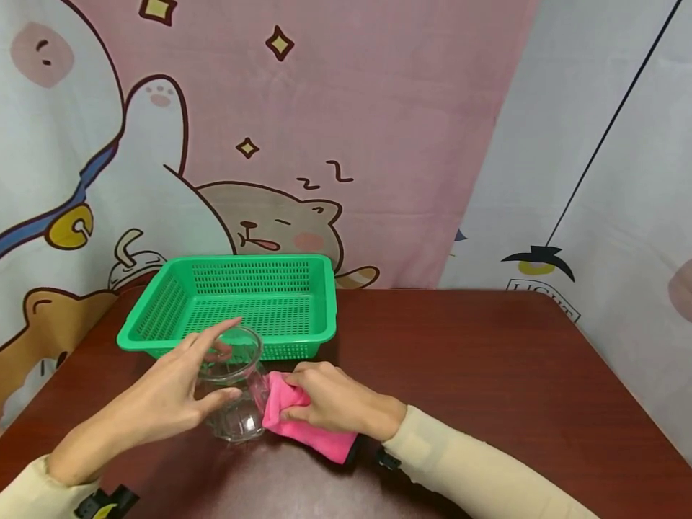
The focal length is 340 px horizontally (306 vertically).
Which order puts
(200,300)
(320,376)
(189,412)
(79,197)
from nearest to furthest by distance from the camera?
(189,412), (320,376), (79,197), (200,300)

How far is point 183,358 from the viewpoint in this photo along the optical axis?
0.384 m

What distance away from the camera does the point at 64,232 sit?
1.791 feet

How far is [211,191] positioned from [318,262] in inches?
10.49

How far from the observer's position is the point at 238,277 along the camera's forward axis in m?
0.748

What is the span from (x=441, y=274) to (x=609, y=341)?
1.128ft

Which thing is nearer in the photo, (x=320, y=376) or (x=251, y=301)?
(x=320, y=376)

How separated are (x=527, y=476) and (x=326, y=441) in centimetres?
24.2

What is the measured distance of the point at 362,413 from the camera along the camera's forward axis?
0.408 metres

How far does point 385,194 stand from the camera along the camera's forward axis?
25.46 inches

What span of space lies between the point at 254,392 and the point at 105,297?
477 mm

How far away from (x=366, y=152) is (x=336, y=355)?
1.358 feet

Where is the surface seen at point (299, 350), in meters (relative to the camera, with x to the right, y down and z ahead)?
(-0.078, 0.168, 0.565)

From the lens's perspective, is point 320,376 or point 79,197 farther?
point 79,197

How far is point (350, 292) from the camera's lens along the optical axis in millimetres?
811

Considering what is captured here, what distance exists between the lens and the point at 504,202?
683 mm

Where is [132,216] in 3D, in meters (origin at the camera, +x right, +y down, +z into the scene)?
(-0.452, -0.100, 0.715)

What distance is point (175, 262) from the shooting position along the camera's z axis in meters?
0.710

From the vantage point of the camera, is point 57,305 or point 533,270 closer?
point 57,305

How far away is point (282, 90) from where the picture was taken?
0.534 metres

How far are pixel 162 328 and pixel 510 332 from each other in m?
0.691

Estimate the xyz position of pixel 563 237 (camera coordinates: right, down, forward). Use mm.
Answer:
(470, -52, 737)

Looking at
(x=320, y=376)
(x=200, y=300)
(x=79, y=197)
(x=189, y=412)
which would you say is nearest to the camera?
(x=189, y=412)
